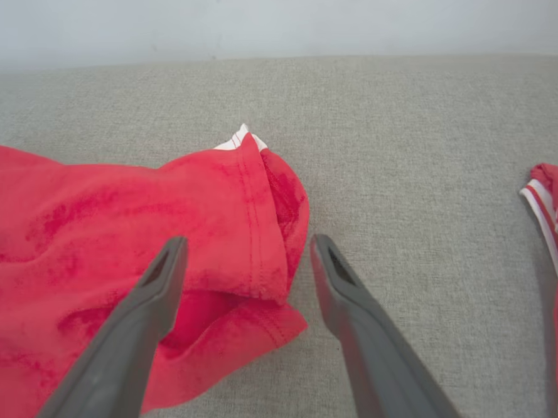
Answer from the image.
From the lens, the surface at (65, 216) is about 18.7 cm away.
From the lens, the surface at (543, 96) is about 27.5 cm away.
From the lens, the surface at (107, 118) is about 28.7 cm away.
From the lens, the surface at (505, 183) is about 22.0 cm away.
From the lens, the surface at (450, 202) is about 21.3 cm away.
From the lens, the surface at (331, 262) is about 9.6 cm away.
